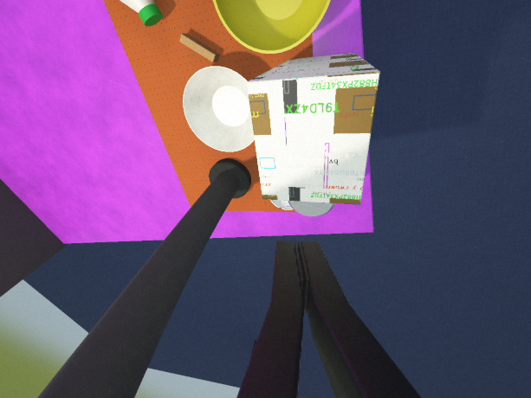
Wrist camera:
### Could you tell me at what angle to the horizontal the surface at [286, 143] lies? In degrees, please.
Around 0 deg.

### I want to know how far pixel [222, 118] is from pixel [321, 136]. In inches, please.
Around 11 in.

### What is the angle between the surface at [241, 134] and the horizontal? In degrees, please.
Around 51 deg.

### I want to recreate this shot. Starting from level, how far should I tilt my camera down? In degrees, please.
Around 51 deg.

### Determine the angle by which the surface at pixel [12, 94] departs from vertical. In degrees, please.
Around 90 deg.

